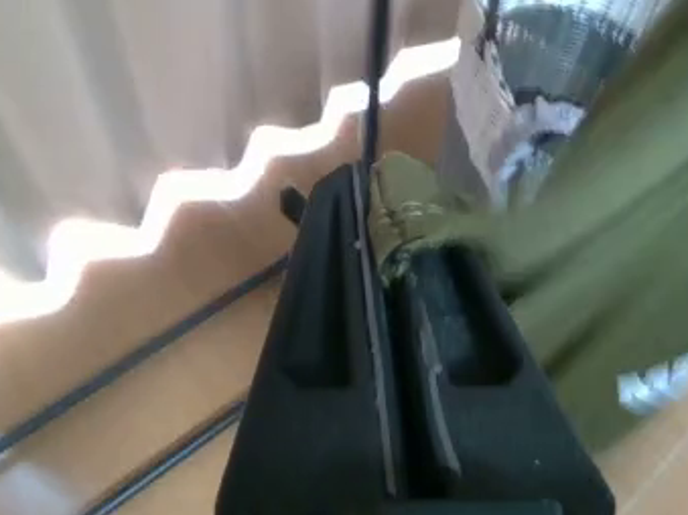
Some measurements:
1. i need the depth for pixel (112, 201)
1001 millimeters
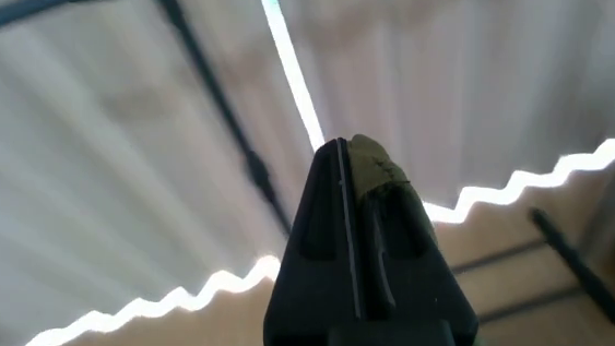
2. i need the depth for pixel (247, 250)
1191 millimeters
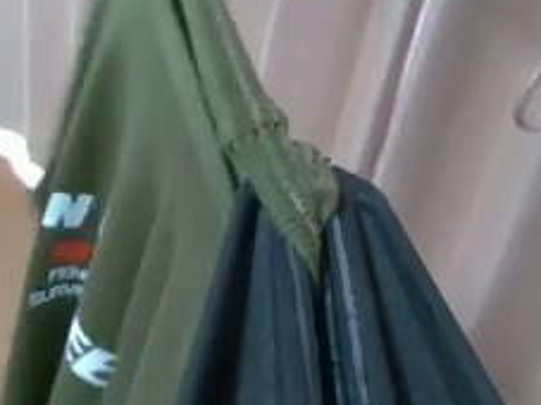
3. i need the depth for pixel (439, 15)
851 millimeters
